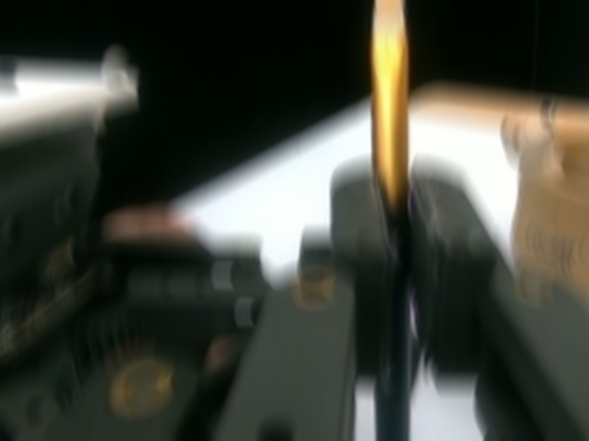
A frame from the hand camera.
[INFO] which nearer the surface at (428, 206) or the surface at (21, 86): The surface at (428, 206)
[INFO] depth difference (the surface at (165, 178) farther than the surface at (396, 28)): 1.060 m
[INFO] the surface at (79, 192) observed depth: 0.154 m
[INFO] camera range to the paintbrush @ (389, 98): 0.100 m
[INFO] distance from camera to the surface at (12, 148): 0.142 m
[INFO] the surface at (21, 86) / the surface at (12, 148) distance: 0.017 m
